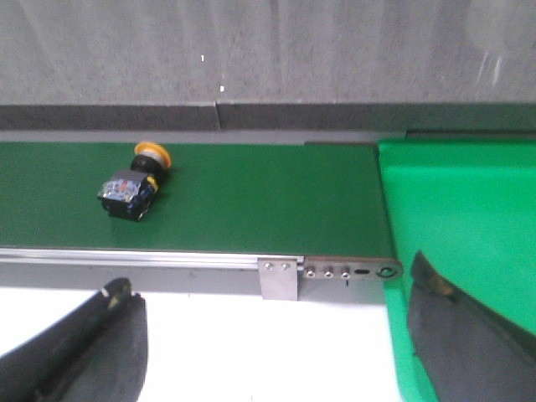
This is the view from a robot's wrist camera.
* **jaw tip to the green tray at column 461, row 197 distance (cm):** 42
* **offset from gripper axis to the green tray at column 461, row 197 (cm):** right 22, down 10
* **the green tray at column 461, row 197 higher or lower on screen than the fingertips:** higher
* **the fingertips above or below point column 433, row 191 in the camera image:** below
